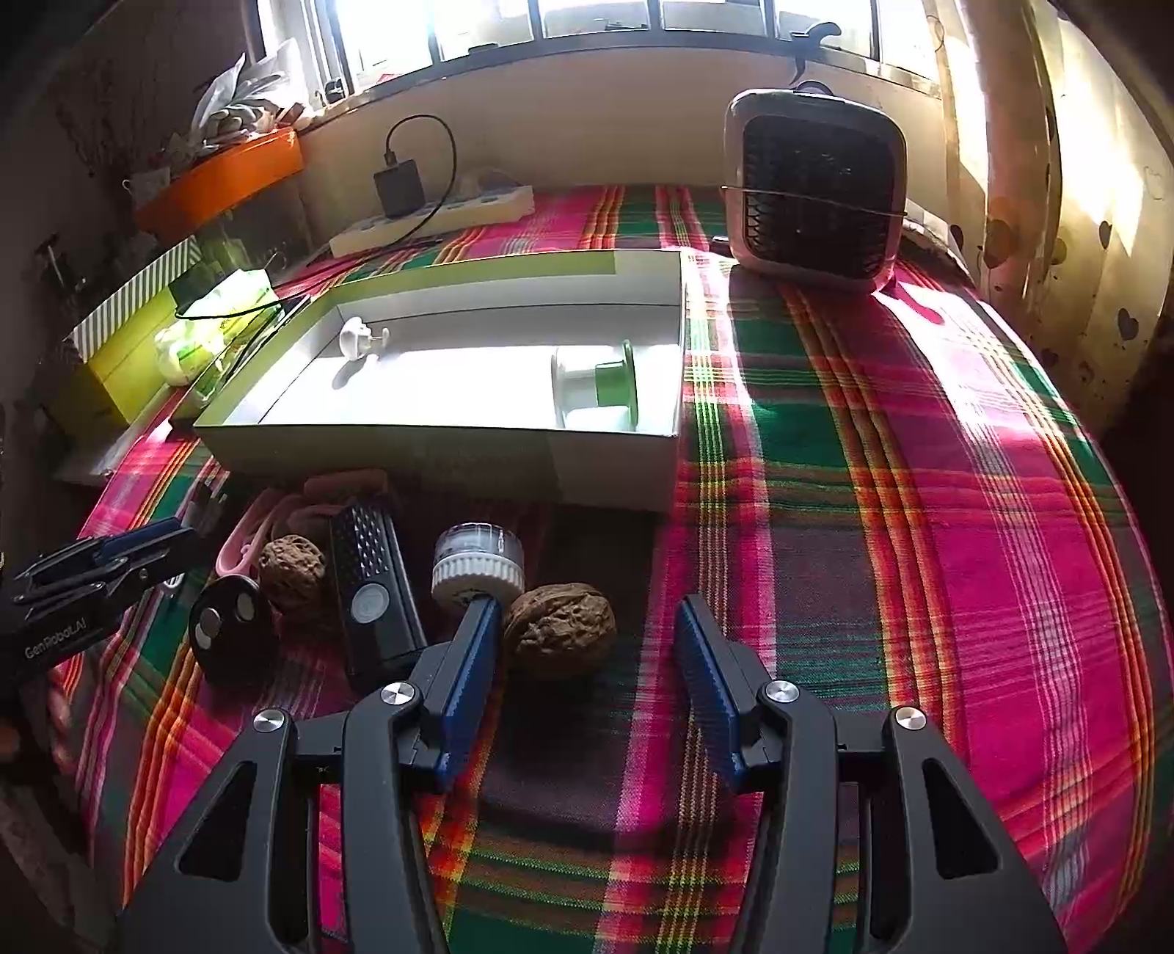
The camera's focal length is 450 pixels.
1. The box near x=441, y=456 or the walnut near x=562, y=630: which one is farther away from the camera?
The box
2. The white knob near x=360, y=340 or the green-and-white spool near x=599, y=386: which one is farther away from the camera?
The white knob
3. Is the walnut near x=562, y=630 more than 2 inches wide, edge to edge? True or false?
False
